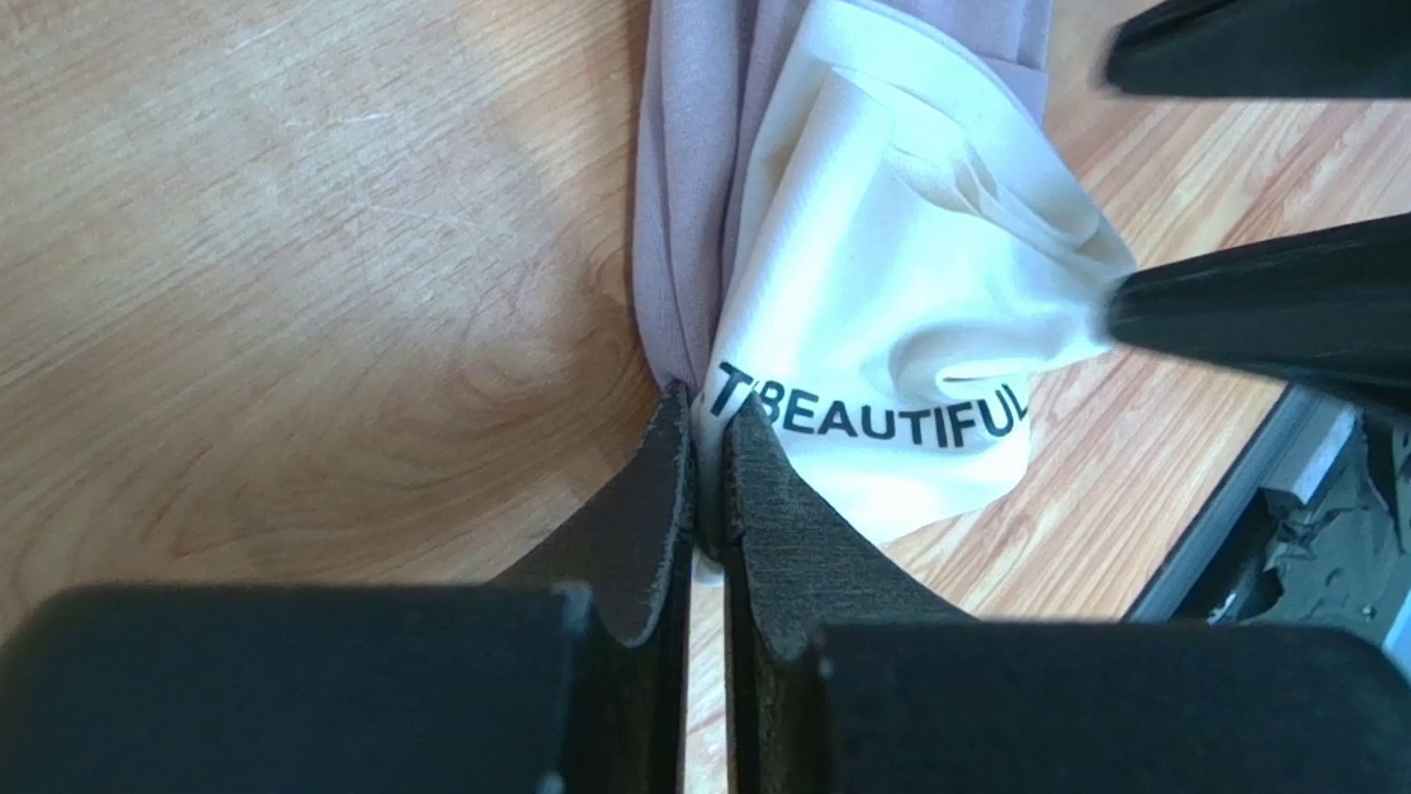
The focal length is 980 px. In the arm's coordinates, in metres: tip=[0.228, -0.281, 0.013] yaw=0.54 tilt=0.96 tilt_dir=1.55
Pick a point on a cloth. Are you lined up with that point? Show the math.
Cloth: at (934, 259)
Going straight down, the gripper lands at: (683, 405)
Gap right in the image ≈ 0.027 m
Gap up in the image ≈ 0.024 m
Image right, in the arm's axes = (cos(yaw), sin(yaw)) = (cos(0.54), sin(0.54)) = (0.858, 0.514)
Image up, in the arm's axes = (-sin(yaw), cos(yaw)) = (-0.514, 0.858)
Move = gap right * image right + gap up * image up = 0.027 * (0.858, 0.514) + 0.024 * (-0.514, 0.858) = (0.011, 0.034) m
Target = tip + move = (0.228, -0.281) + (0.011, 0.034) = (0.239, -0.247) m
Distance to move = sqrt(0.011^2 + 0.034^2) = 0.036 m
Lined up (within 0.02 m)? 0.036 >= 0.02, so no
